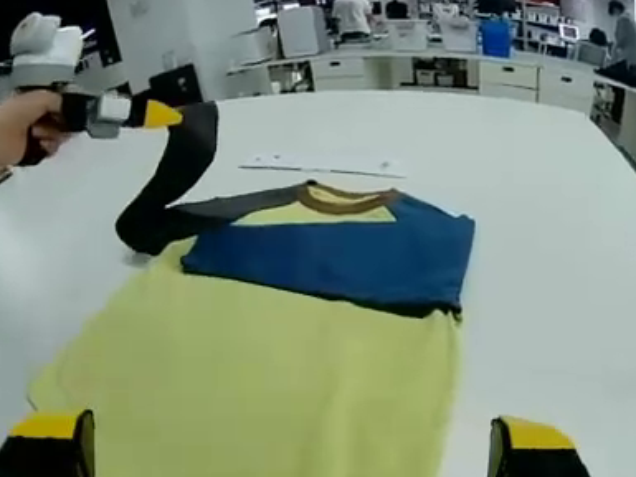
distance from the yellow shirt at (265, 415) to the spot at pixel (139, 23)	345.4 cm
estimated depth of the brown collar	45.8 cm
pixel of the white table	(579, 264)
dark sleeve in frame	Yes
